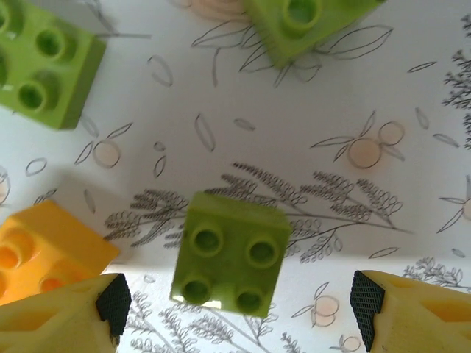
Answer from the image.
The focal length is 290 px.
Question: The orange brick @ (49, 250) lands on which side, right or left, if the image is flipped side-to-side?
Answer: Right.

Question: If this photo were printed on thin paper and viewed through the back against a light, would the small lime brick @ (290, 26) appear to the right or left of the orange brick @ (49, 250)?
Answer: Left.

